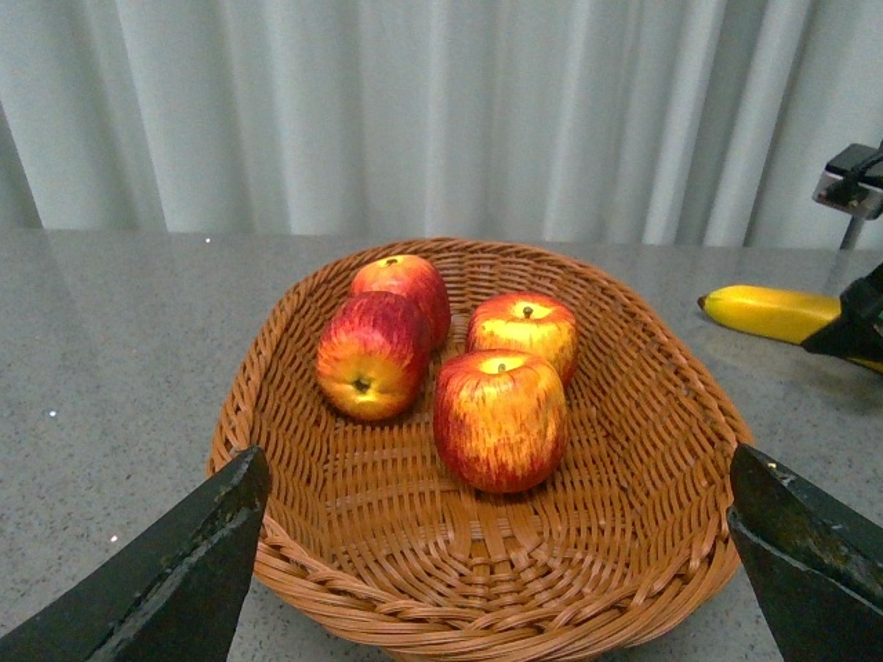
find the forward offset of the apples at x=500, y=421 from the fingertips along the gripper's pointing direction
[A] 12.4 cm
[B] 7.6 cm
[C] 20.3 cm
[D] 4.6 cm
[A]

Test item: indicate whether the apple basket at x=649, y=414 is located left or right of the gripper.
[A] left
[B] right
[B]

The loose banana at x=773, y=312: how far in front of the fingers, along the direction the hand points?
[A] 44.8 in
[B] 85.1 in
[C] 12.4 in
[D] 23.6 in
[C]

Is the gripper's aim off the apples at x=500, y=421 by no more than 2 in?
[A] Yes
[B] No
[B]

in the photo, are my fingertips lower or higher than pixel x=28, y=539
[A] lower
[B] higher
[B]

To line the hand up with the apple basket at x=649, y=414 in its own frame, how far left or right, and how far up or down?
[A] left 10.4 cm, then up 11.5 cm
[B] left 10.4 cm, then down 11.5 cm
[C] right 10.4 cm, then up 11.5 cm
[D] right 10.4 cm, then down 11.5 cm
[D]

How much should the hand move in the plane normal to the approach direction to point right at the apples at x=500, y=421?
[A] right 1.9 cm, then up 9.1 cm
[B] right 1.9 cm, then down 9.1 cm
[B]

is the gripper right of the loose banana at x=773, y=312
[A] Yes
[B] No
[B]

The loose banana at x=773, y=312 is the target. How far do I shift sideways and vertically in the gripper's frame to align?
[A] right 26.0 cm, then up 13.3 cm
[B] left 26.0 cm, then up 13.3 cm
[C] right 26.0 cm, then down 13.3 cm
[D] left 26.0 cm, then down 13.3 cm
[C]

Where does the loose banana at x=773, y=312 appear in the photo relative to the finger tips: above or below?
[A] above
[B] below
[A]

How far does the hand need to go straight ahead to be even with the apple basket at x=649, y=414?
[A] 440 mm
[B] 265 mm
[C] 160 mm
[C]

